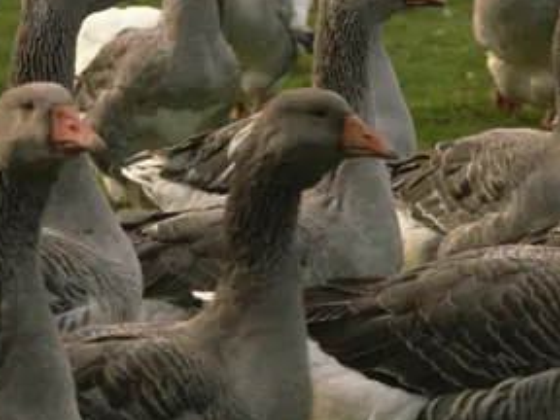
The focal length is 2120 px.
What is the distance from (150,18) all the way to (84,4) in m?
3.98

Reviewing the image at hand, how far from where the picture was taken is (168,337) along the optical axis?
248 inches

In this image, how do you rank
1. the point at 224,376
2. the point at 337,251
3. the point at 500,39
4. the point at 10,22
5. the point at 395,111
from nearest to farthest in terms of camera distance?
the point at 224,376
the point at 337,251
the point at 395,111
the point at 500,39
the point at 10,22

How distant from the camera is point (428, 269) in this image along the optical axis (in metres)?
7.05

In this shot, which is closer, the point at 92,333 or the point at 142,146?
the point at 92,333

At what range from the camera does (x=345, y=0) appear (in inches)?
343

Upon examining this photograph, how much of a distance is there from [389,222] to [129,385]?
233cm

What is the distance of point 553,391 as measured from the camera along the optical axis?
673 cm

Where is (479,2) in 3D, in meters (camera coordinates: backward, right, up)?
(-13.58, 1.28, 1.33)

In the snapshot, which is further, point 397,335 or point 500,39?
point 500,39

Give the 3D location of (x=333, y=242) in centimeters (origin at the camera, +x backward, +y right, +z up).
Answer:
(-812, 20, -12)

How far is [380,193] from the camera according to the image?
8.24 m

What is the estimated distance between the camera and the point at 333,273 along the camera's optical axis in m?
8.08

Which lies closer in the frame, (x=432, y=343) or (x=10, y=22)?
(x=432, y=343)

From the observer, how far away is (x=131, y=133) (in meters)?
11.2

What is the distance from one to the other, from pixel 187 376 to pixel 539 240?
2442 mm

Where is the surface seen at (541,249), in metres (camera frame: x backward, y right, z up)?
(-7.17, 0.89, -0.13)

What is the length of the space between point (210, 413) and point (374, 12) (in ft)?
10.4

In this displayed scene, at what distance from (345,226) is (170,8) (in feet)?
10.9

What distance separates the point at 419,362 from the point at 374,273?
4.58 ft

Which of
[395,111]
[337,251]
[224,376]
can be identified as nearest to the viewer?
[224,376]

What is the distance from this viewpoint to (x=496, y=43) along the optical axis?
1356cm

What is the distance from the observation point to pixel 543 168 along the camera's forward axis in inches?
361
